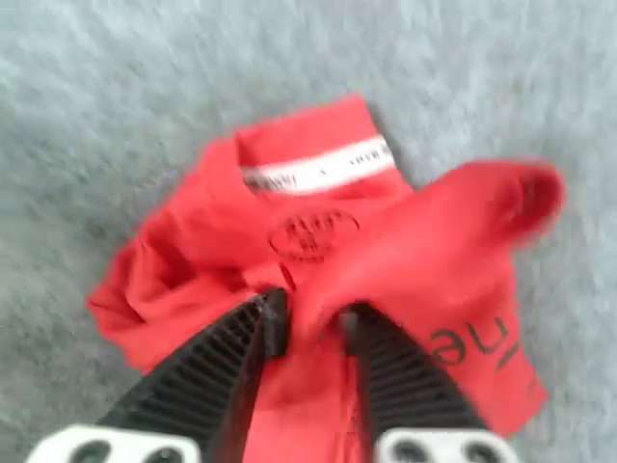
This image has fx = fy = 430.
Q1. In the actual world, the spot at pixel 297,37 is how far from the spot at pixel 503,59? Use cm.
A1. approximately 8.1 centimeters

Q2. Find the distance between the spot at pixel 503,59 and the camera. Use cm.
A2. approximately 17.0 centimeters

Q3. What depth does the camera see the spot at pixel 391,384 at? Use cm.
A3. approximately 9.4 centimeters

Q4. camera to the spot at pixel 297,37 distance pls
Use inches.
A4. approximately 6.4 inches

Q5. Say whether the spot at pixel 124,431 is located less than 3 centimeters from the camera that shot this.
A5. no

